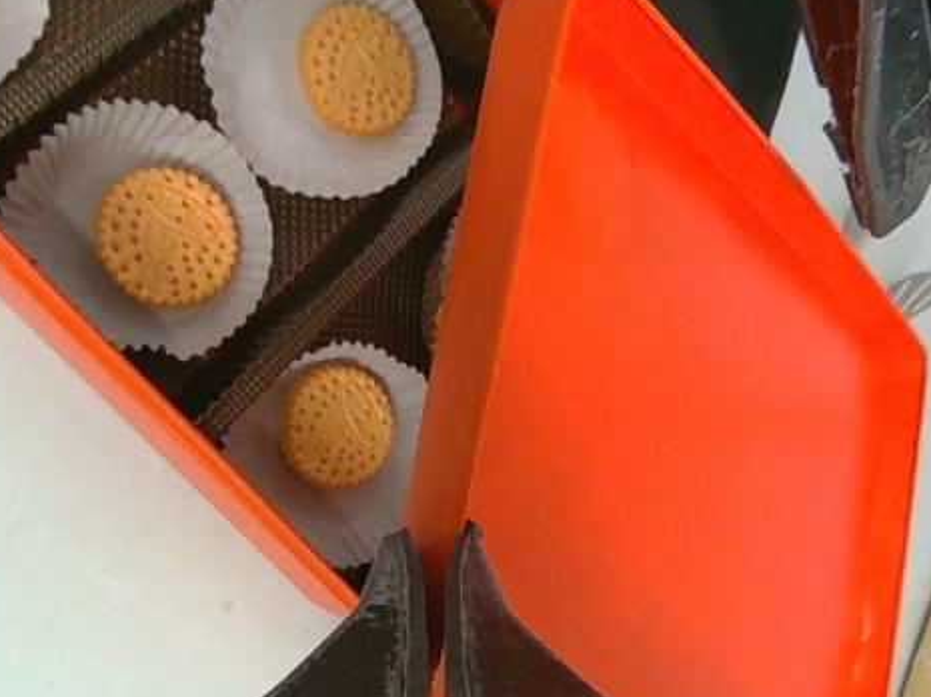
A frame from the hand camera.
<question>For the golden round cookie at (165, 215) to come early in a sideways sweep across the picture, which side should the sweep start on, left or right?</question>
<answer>left</answer>
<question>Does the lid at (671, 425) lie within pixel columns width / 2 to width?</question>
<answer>yes</answer>
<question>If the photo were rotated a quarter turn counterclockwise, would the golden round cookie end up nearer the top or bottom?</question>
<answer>bottom</answer>
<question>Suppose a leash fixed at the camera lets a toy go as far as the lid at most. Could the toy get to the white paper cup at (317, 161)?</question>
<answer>no</answer>
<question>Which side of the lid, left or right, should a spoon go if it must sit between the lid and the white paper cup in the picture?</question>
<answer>left</answer>
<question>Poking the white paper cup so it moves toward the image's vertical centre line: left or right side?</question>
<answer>left</answer>
